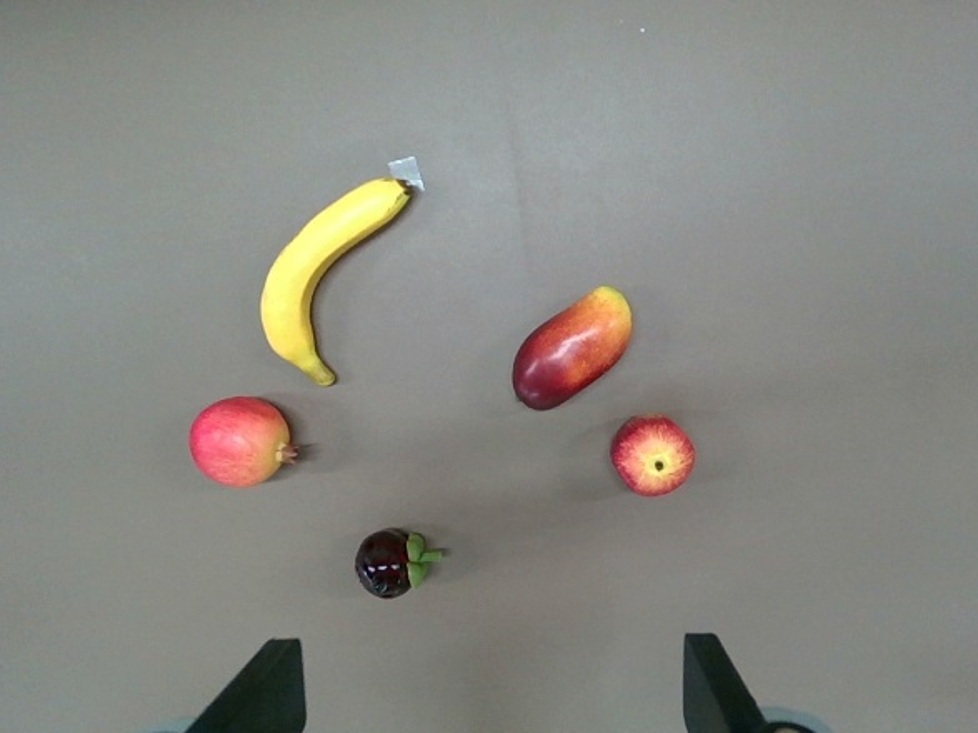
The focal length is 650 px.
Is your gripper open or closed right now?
My gripper is open, with its two fingers spread well apart.

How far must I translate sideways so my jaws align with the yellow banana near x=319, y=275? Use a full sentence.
Relative to the jaws, the side-to-side position of the yellow banana near x=319, y=275 is 6.9 in to the left.

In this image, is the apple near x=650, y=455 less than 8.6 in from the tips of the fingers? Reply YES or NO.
NO

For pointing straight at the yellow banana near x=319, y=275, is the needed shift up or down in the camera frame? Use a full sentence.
In the camera picture, the jaws need to travel toward the yellow banana near x=319, y=275 by going up.

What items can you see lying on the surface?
Banana, mango, apple, pomegranate, mangosteen, small piece of silvery tape

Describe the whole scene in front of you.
Several pieces of fruit, which may be artificial, are spread out on a plain grey surface. A curved yellow one is at the upper left, with reddish ones to its right and below it, and a small dark one with a green stem is nearest to me. The tips of my two dark gripper fingers show at the bottom edge.

